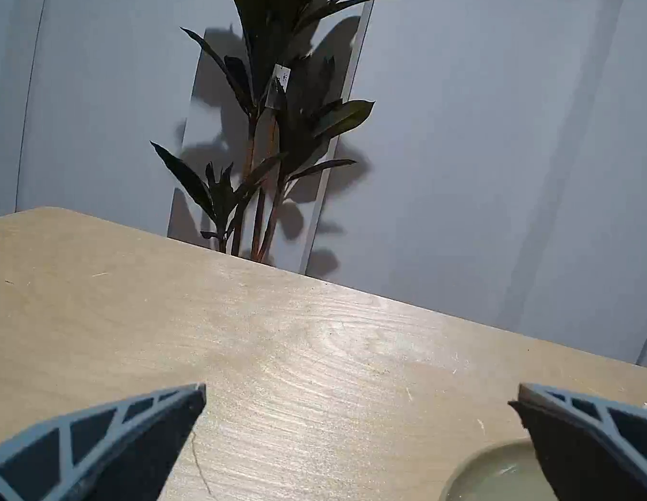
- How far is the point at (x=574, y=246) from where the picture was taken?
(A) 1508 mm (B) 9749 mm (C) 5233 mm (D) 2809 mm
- A
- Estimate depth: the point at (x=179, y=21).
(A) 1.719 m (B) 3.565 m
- A
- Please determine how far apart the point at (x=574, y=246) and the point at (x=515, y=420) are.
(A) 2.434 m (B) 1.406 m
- B
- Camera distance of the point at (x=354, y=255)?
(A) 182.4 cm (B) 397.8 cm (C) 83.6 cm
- A
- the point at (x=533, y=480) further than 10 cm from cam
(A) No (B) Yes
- B
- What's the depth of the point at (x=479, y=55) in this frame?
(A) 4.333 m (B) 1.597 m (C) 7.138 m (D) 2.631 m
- B
